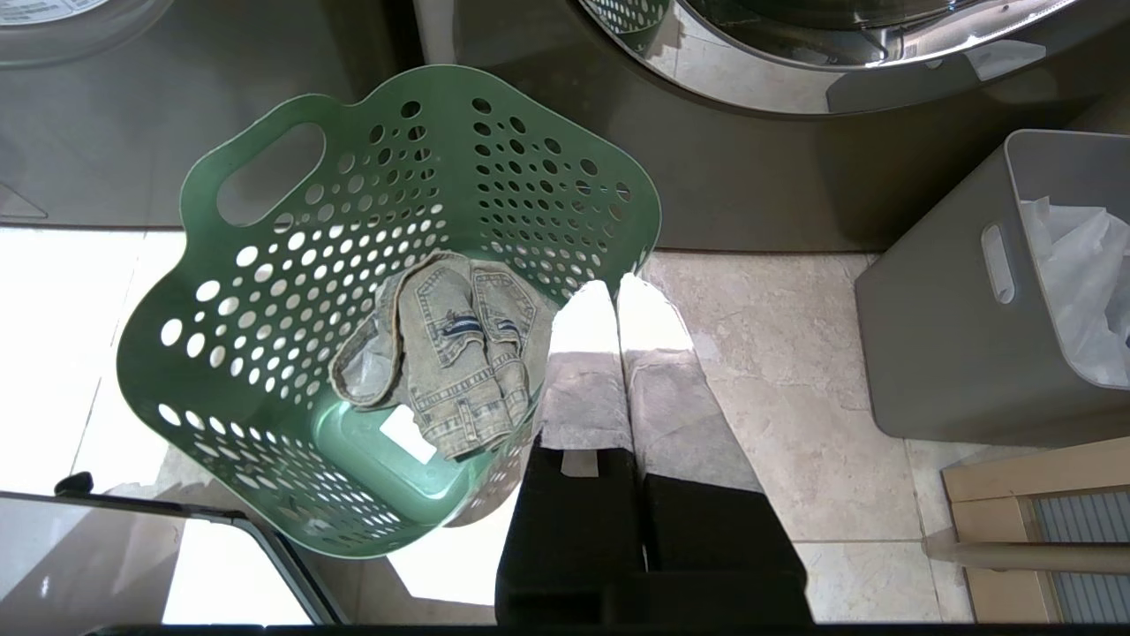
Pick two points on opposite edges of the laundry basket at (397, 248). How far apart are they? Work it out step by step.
Actual size ≈ 38.5 cm
Endpoints: (242, 498), (501, 81)
Apparent size = sqrt((501 - 242)^2 + (498 - 81)^2) = 491 px
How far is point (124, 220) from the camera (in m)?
0.70
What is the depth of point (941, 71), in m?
0.46
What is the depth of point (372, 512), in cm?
56.0
